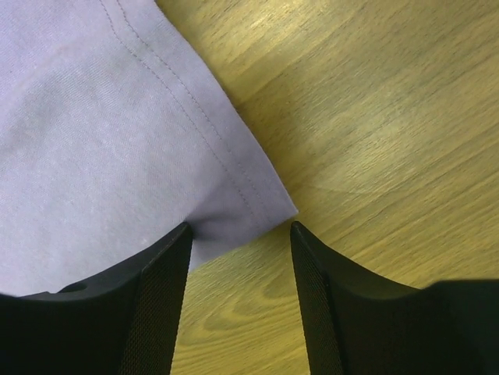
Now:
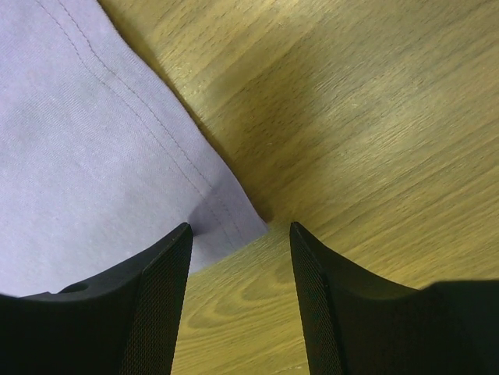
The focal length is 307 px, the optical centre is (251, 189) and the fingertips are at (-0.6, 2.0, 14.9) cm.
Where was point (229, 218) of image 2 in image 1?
[257, 197]
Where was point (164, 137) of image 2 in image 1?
[194, 111]
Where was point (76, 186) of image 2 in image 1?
[96, 166]
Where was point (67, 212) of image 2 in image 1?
[83, 195]
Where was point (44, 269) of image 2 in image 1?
[52, 260]
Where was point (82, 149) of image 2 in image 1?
[106, 125]
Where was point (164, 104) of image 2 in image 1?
[196, 76]
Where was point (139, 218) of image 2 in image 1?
[160, 200]
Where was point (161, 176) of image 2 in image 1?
[188, 154]
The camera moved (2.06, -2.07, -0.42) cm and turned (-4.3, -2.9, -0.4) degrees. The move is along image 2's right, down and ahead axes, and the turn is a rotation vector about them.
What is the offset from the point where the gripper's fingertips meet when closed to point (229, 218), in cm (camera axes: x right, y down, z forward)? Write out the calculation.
Match in image 1: (257, 197)
Lens distortion: small
Without the rotation = (257, 197) rotated by (4.3, 2.9, 0.4) degrees = (273, 174)
Shift in x = 273 - 229 = 44 px
Pixels from centre = 273 - 251 = 22 px
Depth = (focal length * move right - pixels from centre * move ahead) / shift = (307 * 2.06 - 22 * (-0.42)) / 44 = (632.42 - (-9.24)) / 44 = 641.66 / 44 = 14.6 cm
Right of the camera = (x - centre x) * depth / focal length = (229 - 251) * 14.6 / 307 = -1.0 cm
Down from the camera = (y - centre y) * depth / focal length = (218 - 189) * 14.6 / 307 = 1.4 cm
Offset = (right, down, depth) - fingertips = (-1.0, 1.4, 14.6) - (-0.6, 2.0, 14.9) = (-0.4, -0.6, -0.3) cm
Is that point where the fingertips would close? yes
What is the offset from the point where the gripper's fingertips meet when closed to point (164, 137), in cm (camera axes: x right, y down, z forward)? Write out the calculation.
Match in image 1: (194, 111)
Lens distortion: small
Without the rotation = (194, 111) rotated by (4.3, 2.9, 0.4) degrees = (209, 86)
Shift in y = 86 - 137 = -51 px
Pixels from centre = 86 - 189 = -103 px
Depth = (focal length * move down - pixels from centre * move ahead) / shift = (307 * (-2.07) - (-103) * (-0.42)) / (-51) = (-635.49 - 43.26) / (-51) = -678.75 / (-51) = 13.3 cm
Right of the camera = (x - centre x) * depth / focal length = (164 - 251) * 13.3 / 307 = -3.8 cm
Down from the camera = (y - centre y) * depth / focal length = (137 - 189) * 13.3 / 307 = -2.3 cm
Offset = (right, down, depth) - fingertips = (-3.8, -2.3, 13.3) - (-0.6, 2.0, 14.9) = (-3.2, -4.3, -1.6) cm
Is that point where the fingertips would close? no
